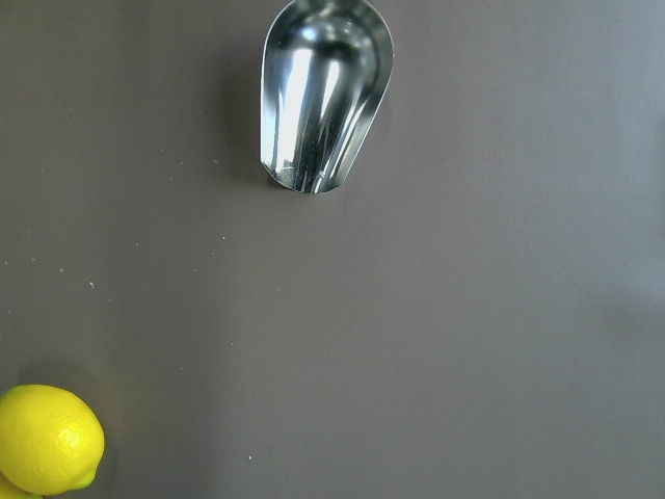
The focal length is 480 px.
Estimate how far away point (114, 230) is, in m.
0.39
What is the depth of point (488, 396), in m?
0.40
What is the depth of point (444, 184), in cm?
39.7
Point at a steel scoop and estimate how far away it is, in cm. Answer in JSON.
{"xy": [328, 47], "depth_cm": 37.3}
